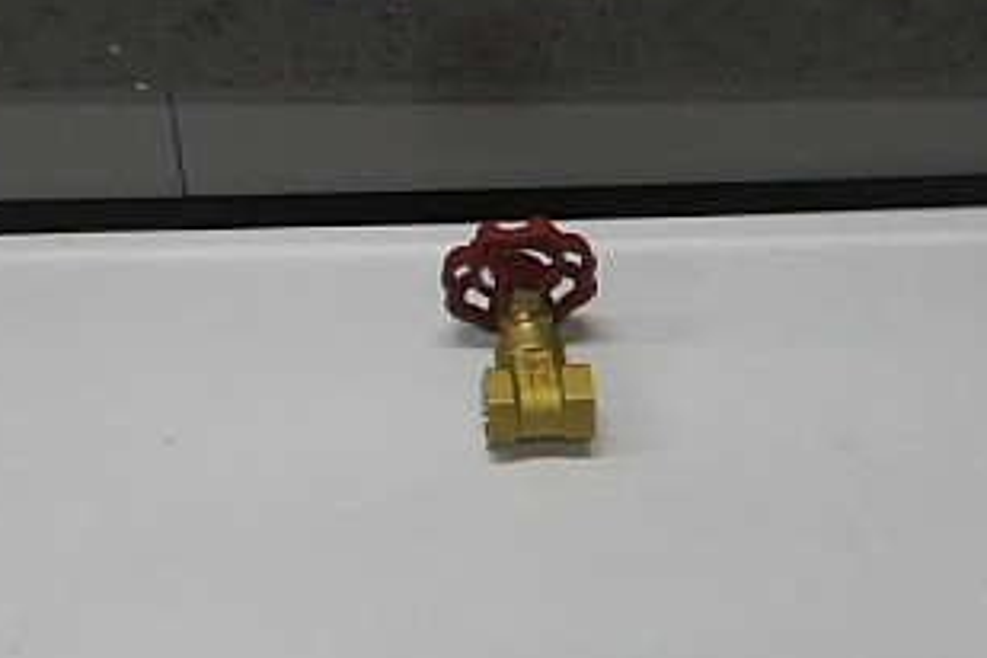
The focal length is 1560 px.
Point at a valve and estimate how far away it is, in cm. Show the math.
Position in the image: (522, 276)
Opposite edges: (519, 221), (519, 442)
Apparent size = 442 - 221 = 221 px
Actual size ≈ 7.4 cm
Depth = focal length · actual size / apparent size = 1560 · 7.4 / 221 = 52.2 cm
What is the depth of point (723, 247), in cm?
58.7
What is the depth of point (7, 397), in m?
0.501
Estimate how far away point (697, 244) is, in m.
0.588
